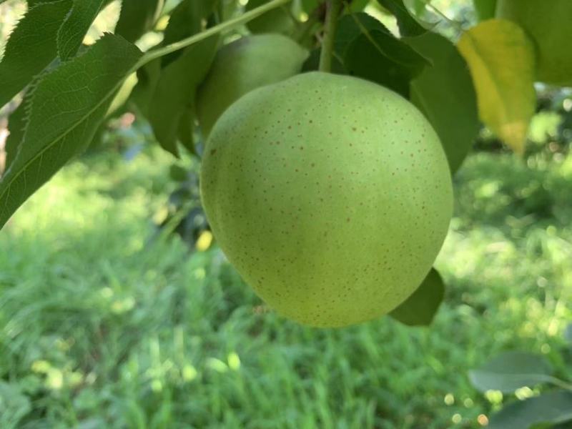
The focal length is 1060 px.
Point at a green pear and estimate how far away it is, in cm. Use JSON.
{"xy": [327, 196], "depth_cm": 34.7}
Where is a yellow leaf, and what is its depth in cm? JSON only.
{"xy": [502, 78], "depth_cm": 44.5}
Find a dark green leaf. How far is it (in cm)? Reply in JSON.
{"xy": [447, 96], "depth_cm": 43.5}
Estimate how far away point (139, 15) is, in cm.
42.6
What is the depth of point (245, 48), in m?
0.437
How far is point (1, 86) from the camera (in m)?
0.348
